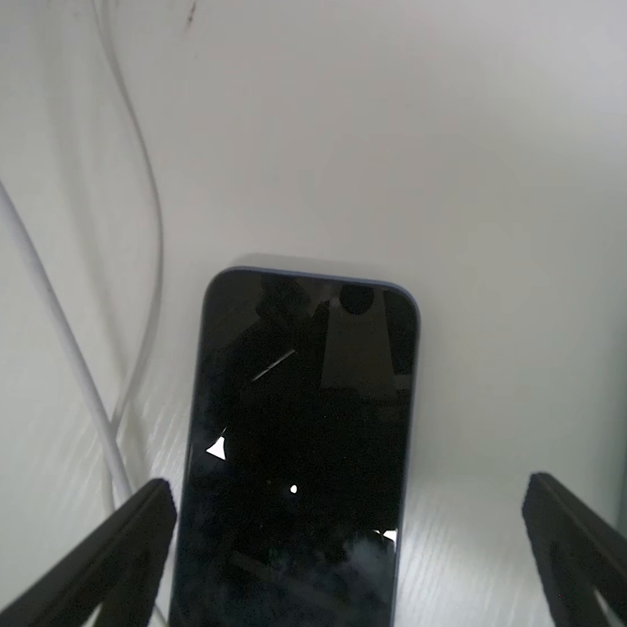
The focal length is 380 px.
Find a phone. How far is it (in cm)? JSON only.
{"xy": [308, 421], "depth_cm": 12.4}
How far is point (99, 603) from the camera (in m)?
0.069
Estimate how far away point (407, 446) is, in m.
0.124
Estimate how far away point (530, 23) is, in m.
0.142
